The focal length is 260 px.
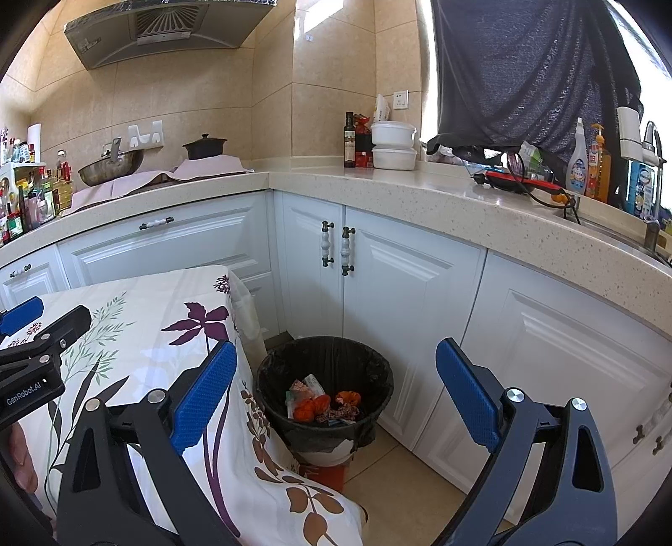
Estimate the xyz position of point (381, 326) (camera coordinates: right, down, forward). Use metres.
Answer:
(0.105, 0.131, 0.596)

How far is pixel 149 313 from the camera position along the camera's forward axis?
0.366 m

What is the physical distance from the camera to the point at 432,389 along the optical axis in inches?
19.83

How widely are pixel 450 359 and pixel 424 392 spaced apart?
20.27 inches

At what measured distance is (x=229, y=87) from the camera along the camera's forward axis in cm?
105.7

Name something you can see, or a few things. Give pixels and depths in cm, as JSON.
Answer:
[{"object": "speckled L-shaped counter", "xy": [378, 181], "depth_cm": 45.0}, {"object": "black liner", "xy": [326, 361], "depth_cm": 61.4}]

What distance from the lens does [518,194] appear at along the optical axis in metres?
0.524

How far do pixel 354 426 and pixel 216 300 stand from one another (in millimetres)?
319

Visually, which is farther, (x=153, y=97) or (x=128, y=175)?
(x=153, y=97)

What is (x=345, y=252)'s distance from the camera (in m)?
0.594

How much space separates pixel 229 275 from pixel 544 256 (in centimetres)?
58.7

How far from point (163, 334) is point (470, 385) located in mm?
397

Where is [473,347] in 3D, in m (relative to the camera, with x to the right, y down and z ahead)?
(0.242, 0.136, 0.398)

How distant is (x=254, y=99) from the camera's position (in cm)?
112.2

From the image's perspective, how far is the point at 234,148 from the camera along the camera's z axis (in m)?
1.226

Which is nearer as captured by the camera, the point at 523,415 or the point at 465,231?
the point at 523,415

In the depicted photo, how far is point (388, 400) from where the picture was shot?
0.431 meters

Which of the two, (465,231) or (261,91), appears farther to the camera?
(261,91)
